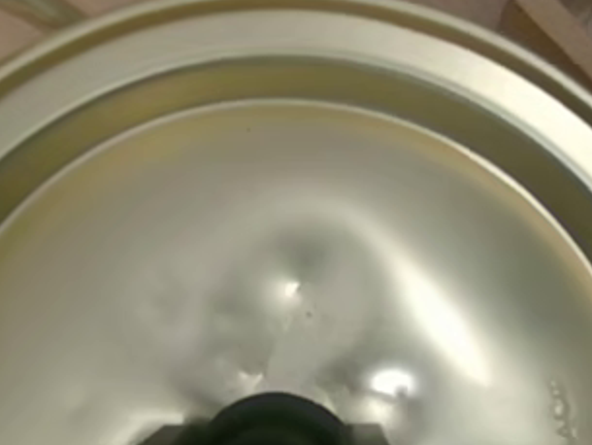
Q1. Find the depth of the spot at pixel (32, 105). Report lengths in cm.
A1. 14.7 cm.

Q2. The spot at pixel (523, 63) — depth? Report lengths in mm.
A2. 136 mm.

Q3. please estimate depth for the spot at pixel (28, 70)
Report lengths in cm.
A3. 14.7 cm.

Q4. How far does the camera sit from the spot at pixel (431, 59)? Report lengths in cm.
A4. 13.8 cm.

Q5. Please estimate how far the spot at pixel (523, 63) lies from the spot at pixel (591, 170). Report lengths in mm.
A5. 23 mm.

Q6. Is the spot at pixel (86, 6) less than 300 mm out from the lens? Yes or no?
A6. Yes.

